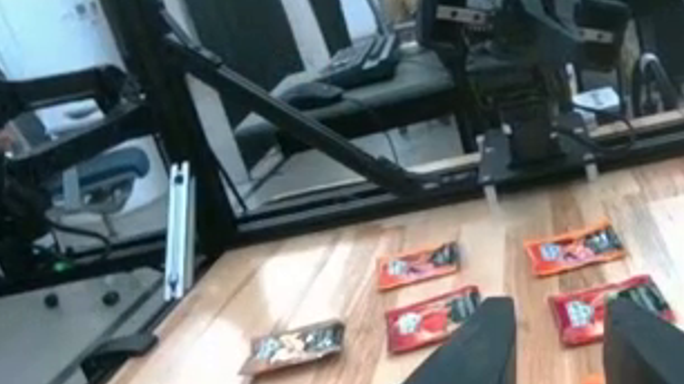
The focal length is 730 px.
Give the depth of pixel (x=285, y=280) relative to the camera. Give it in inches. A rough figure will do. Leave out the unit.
28
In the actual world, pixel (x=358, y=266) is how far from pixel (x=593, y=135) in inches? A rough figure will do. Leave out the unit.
12
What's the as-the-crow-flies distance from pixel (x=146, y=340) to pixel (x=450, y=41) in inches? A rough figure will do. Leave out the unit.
14
